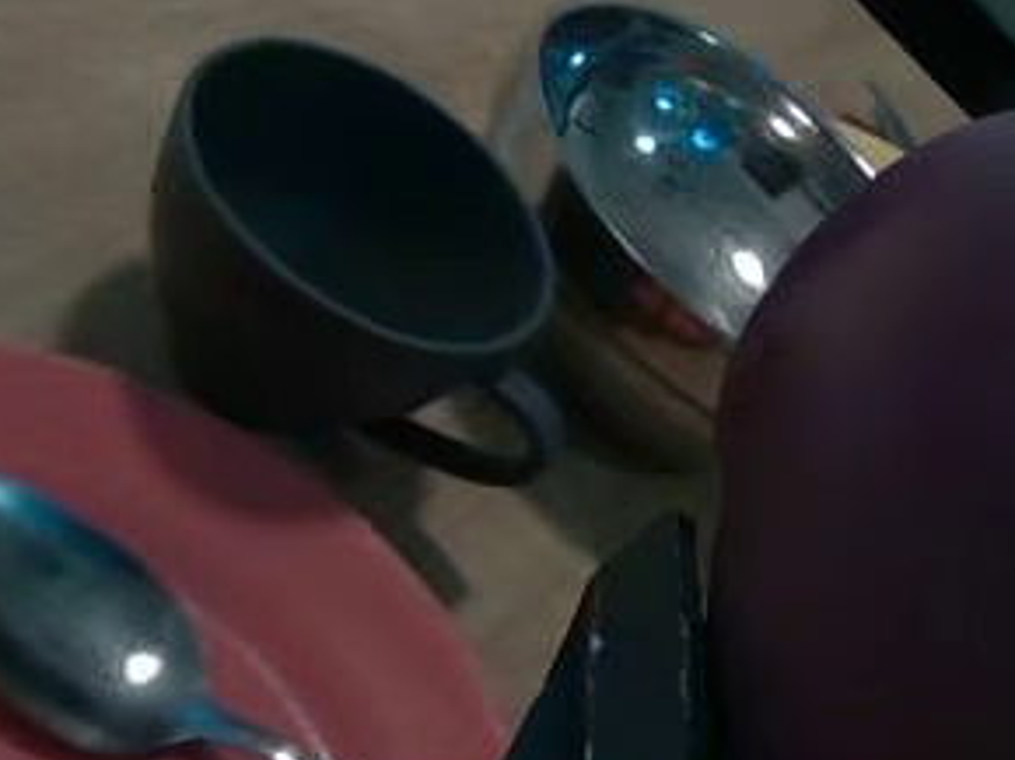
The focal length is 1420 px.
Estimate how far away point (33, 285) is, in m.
0.331
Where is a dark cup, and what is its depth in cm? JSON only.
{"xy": [281, 288], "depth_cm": 29.1}
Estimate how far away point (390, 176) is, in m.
0.367
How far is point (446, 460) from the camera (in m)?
0.344
